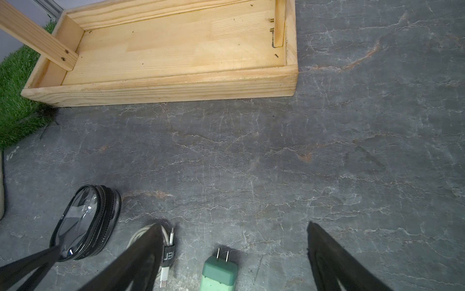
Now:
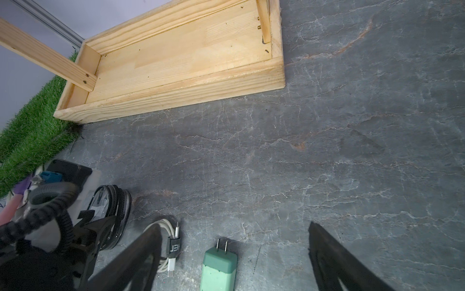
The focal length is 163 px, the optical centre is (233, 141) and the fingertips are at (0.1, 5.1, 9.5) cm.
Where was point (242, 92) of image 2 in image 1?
[249, 94]
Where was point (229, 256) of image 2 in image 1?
[230, 267]
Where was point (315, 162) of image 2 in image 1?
[320, 175]
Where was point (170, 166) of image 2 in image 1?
[165, 165]
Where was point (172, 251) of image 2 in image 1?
[166, 259]
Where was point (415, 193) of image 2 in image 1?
[411, 212]
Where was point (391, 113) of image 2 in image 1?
[393, 133]
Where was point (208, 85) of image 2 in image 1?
[215, 83]
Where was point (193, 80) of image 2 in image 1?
[199, 76]
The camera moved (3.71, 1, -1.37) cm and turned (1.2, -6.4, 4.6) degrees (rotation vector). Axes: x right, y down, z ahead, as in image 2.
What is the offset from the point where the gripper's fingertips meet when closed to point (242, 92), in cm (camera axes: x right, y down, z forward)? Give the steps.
Match in image 1: (249, 94)
Lens distortion: small
With the camera's turn undone = (249, 94) rotated by (-1.2, 6.4, -4.6) degrees = (264, 95)
Shift in x = 264 - 242 = 22 px
Pixels from centre = 264 - 233 = 31 px
Depth = (focal length * move right - pixels from centre * move ahead) / shift = (163 * 3.71 - 31 * (-1.37)) / 22 = (604.73 - (-42.47)) / 22 = 647.2 / 22 = 29.4 cm
Right of the camera: about 1.7 cm
Down from the camera: about -8.3 cm
From the fingertips = (right, down, depth) - fingertips = (1.7, -8.3, 29.4) - (0.1, 5.1, 9.5) = (1.6, -13.4, 19.9) cm
Would the fingertips close on that exact spot? no
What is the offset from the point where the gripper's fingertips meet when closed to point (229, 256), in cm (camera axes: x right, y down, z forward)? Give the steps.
Match in image 1: (230, 267)
Lens distortion: small
With the camera's turn undone = (230, 267) rotated by (-1.2, 6.4, -4.6) degrees = (259, 273)
Shift in x = 259 - 229 = 30 px
Pixels from centre = 259 - 233 = 26 px
Depth = (focal length * move right - pixels from centre * move ahead) / shift = (163 * 3.71 - 26 * (-1.37)) / 30 = (604.73 - (-35.62)) / 30 = 640.35 / 30 = 21.3 cm
Right of the camera: about -0.5 cm
Down from the camera: about 14.0 cm
From the fingertips = (right, down, depth) - fingertips = (-0.5, 14.0, 21.3) - (0.1, 5.1, 9.5) = (-0.6, 8.9, 11.8) cm
Would the fingertips close on that exact spot? no
